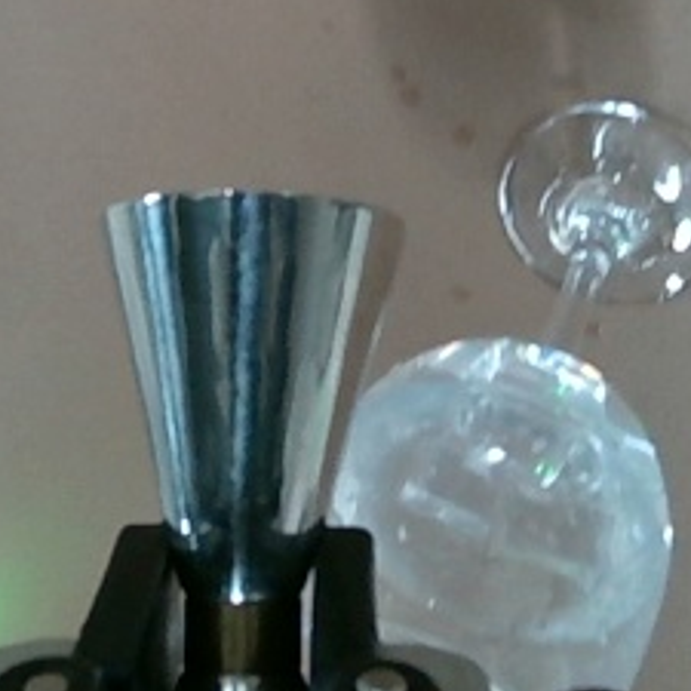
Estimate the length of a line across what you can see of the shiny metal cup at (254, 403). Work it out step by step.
Actual span ≈ 4.8 cm
Edge pixels: (254, 195), (254, 600)
Span in pixels = 600 - 195 = 405 px
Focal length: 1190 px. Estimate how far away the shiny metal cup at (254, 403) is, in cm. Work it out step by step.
Distance from the camera = focal length * actual span / span in pixels = 1190 * 4.8 / 405 = 14.1 cm
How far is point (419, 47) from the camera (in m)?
0.362
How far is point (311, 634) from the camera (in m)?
0.133
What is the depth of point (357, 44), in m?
0.370
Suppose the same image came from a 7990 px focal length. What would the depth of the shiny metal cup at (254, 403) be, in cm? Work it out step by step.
Distance from the camera = focal length * actual span / span in pixels = 7990 * 4.8 / 405 = 94.7 cm
